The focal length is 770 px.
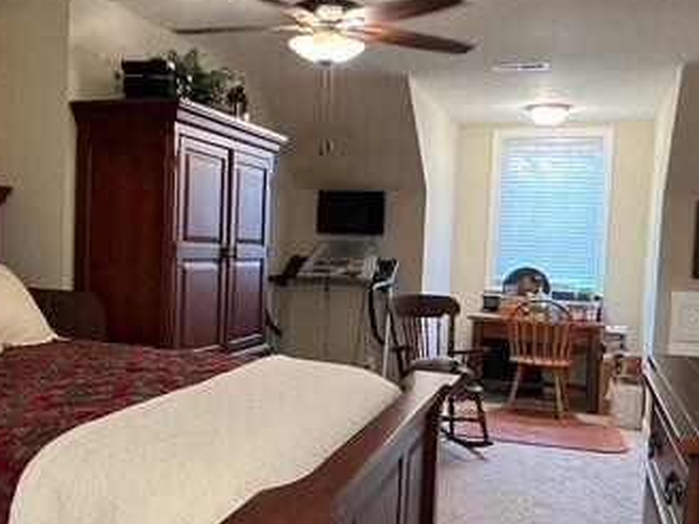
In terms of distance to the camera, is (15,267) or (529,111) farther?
(529,111)

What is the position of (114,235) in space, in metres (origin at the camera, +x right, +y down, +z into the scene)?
(-1.14, -0.13, 3.62)

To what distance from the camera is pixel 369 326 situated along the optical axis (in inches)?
239

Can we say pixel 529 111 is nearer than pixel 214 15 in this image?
No

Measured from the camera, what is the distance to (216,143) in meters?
3.96

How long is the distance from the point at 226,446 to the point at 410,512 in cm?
110

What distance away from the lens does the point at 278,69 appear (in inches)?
205

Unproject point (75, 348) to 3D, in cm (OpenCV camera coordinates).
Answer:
(-109, 34, 297)

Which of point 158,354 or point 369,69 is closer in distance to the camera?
point 158,354

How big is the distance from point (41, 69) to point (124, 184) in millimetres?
683

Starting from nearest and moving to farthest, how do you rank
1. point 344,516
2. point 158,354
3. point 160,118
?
point 344,516 < point 158,354 < point 160,118

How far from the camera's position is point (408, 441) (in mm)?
2360

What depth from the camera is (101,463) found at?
1542mm

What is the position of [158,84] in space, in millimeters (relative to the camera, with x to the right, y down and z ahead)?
(-910, -842, 3615)

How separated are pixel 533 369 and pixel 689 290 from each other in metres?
1.54

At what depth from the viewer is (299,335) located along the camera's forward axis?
6.22 metres

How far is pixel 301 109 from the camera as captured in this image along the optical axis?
18.6ft

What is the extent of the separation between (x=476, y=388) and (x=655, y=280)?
68.7 inches

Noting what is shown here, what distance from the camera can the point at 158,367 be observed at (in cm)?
265

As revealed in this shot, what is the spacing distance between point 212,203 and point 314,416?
2.12m

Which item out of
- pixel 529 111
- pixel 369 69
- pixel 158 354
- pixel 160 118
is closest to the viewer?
pixel 158 354

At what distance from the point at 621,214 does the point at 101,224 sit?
466cm

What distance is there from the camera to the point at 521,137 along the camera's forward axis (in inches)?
277
